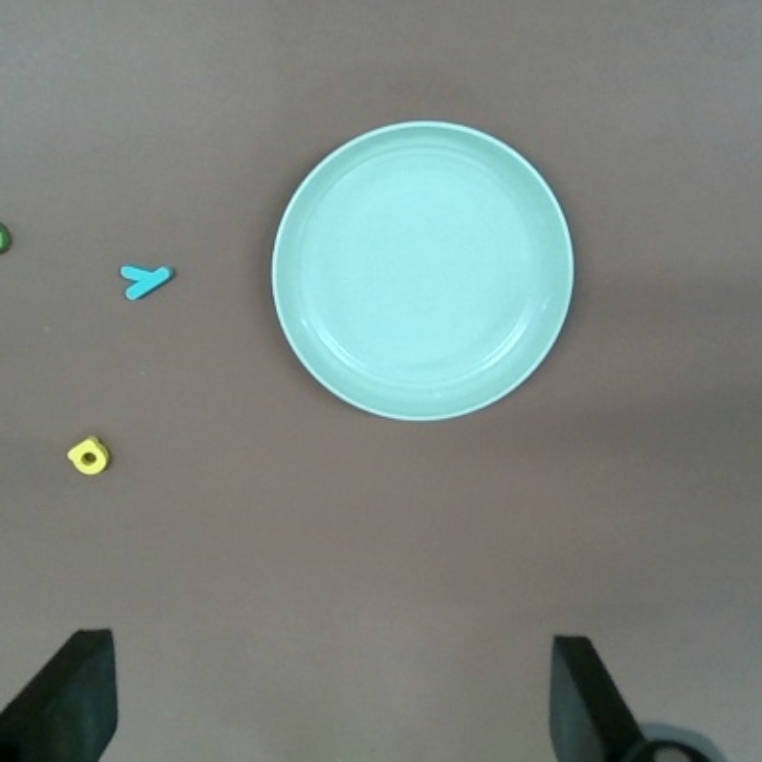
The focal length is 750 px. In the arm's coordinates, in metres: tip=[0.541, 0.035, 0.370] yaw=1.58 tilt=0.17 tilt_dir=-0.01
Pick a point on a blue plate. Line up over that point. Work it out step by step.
Blue plate: at (425, 248)
Spot straight below the gripper: (368, 318)
Gap right in the image ≈ 0.039 m
Gap up in the image ≈ 0.049 m
Image right, in the arm's axes = (cos(yaw), sin(yaw)) = (cos(1.58), sin(1.58)) = (-0.009, 1.000)
Image up, in the arm's axes = (-sin(yaw), cos(yaw)) = (-1.000, -0.009)
Move = gap right · image right + gap up · image up = 0.039 · (-0.009, 1.000) + 0.049 · (-1.000, -0.009) = (-0.049, 0.039) m
New position = tip + move = (0.541, 0.035) + (-0.049, 0.039) = (0.492, 0.074) m
Length of the move = √((-0.049)² + 0.039²) = 0.063 m
Lined up to begin with (within 0.02 m)? 0.063 ≥ 0.02, so no
